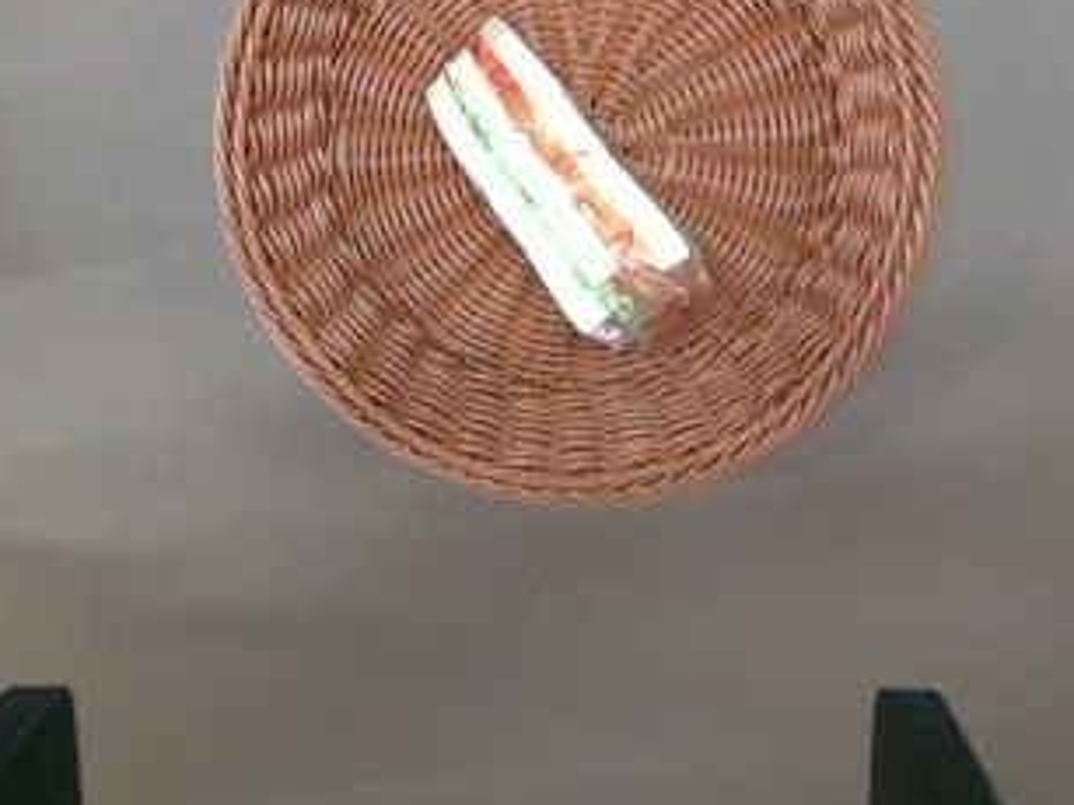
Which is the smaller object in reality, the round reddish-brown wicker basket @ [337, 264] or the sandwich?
The sandwich
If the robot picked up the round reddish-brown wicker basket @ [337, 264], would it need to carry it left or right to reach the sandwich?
Right
